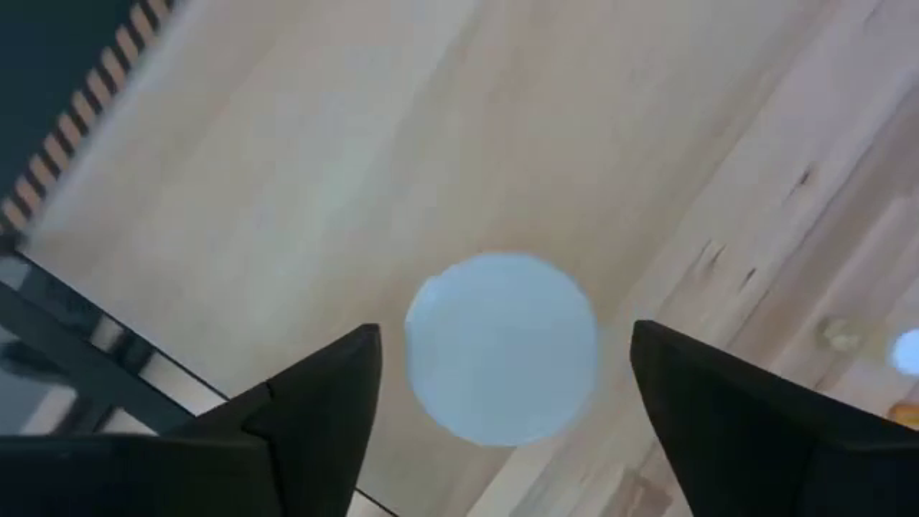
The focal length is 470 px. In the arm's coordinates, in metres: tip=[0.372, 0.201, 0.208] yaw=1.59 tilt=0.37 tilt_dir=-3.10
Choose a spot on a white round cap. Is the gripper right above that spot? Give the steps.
White round cap: at (498, 320)
Where the gripper would land: (507, 344)
Gap right in the picture ≈ -0.002 m
Gap up in the picture ≈ 0.006 m
Picture right, in the arm's axes = (cos(yaw), sin(yaw)) = (cos(1.59), sin(1.59)) = (-0.019, 1.000)
Picture up, in the arm's axes = (-sin(yaw), cos(yaw)) = (-1.000, -0.019)
Move = gap right · picture right + gap up · picture up = -0.002 · (-0.019, 1.000) + 0.006 · (-1.000, -0.019) = (-0.006, -0.002) m
Goal = tip + move = (0.372, 0.201) + (-0.006, -0.002) = (0.366, 0.199) m
Distance to move = √((-0.006)² + (-0.002)²) = 0.006 m
Lined up (within 0.02 m)? 0.006 < 0.02, so yes
